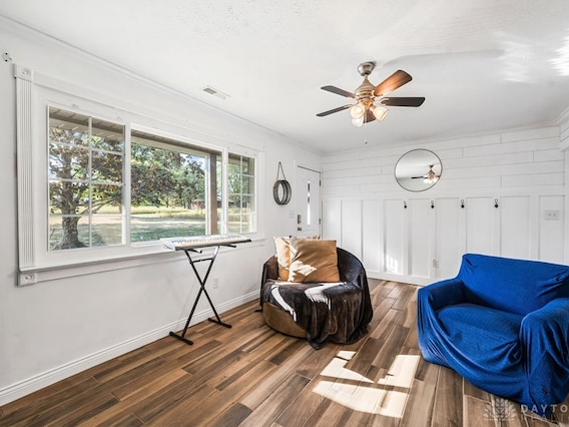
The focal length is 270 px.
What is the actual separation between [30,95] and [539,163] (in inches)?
218

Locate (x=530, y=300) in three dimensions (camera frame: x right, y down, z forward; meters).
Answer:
(1.88, 0.66, 2.05)

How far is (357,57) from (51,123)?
2316 millimetres

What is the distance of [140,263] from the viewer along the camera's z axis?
2366mm

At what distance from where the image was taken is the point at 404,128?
3.80 metres

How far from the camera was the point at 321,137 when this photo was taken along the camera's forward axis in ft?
14.0

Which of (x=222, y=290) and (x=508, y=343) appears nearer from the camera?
(x=508, y=343)

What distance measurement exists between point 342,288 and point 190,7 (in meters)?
2.50

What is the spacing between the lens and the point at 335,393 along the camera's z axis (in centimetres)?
180

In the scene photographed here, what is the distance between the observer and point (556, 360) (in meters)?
1.55

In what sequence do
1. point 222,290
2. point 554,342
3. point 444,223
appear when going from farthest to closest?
point 444,223, point 222,290, point 554,342

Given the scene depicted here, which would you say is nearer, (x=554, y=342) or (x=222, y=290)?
(x=554, y=342)

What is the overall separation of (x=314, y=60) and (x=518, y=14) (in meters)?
1.27

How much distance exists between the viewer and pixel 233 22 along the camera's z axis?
1.68 metres

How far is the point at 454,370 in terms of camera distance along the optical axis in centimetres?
203

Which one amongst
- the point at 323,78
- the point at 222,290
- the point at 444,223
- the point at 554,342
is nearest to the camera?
the point at 554,342

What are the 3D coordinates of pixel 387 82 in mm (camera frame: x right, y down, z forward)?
(761, -969, 1977)

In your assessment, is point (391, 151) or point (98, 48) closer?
point (98, 48)

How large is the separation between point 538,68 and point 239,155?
9.88ft

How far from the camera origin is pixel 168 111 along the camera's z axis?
103 inches

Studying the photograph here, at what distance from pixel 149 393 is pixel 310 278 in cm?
169

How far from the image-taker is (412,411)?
5.33 ft

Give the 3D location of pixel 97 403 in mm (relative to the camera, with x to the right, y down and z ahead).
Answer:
(-1196, 1216, 1682)
